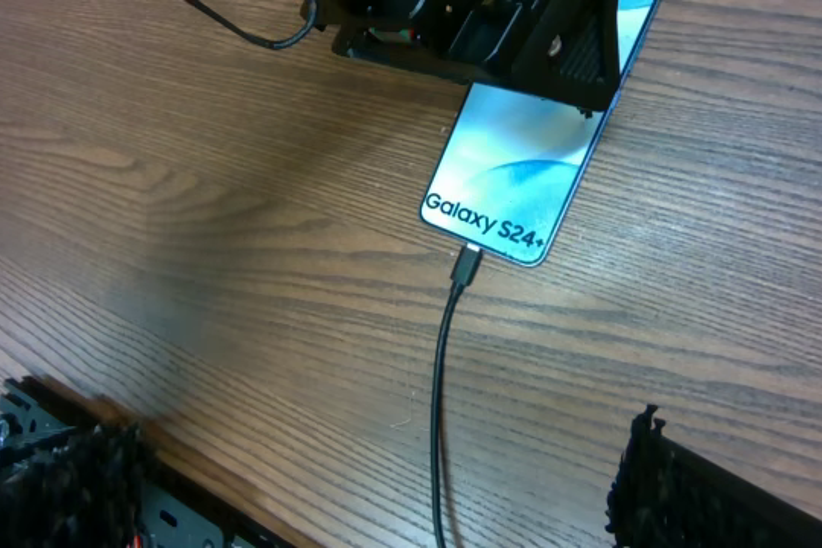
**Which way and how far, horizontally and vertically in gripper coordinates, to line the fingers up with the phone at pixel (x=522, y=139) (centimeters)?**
Right: 7.3 centimeters, up: 2.6 centimeters

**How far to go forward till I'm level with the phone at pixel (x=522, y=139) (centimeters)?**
19.9 centimeters

